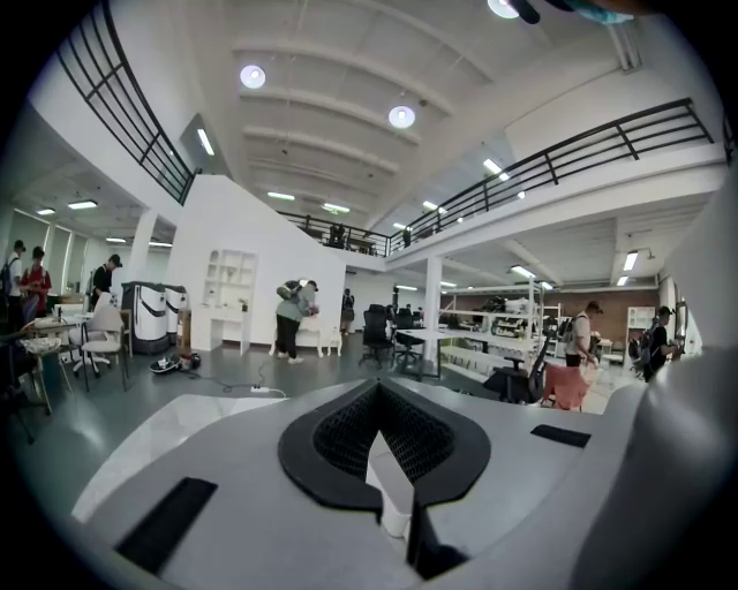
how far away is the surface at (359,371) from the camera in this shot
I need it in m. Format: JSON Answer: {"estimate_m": 2.659}
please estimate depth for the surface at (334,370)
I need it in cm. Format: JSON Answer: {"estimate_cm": 256.3}
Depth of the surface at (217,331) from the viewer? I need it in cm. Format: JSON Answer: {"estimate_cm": 250.4}
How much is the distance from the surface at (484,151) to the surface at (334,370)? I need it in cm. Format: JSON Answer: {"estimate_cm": 678.8}
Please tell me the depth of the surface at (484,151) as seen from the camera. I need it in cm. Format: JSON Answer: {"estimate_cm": 375.4}
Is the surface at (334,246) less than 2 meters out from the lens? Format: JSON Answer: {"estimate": false}
